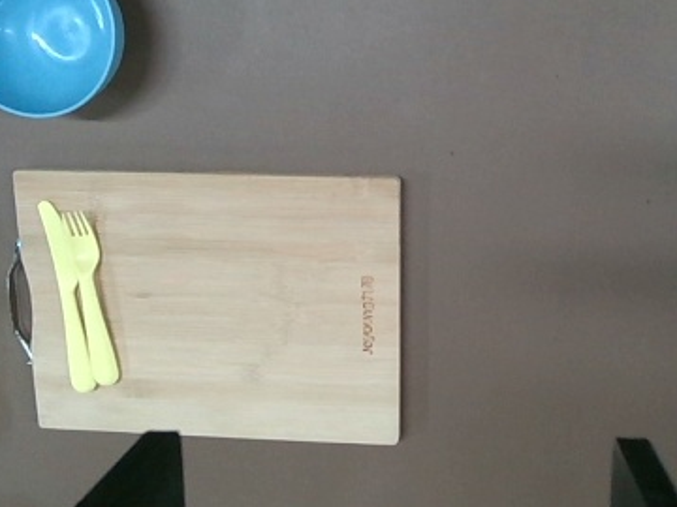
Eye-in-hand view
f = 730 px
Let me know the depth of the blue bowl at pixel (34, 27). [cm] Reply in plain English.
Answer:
Seen from the camera, the blue bowl at pixel (34, 27) lies at a depth of 61.0 centimetres.
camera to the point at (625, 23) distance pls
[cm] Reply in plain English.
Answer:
Looking through the camera, the point at (625, 23) is about 54.0 centimetres away.
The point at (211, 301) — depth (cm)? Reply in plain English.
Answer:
In camera coordinates, the point at (211, 301) has a depth of 65.1 centimetres.
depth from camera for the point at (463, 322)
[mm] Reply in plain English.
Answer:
The point at (463, 322) is at a depth of 625 millimetres.
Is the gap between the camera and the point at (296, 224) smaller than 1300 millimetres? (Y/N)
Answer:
Y
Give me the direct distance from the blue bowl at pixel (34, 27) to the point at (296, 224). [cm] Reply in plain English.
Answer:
The point at (296, 224) lies at a distance from the blue bowl at pixel (34, 27) of about 26.1 centimetres.
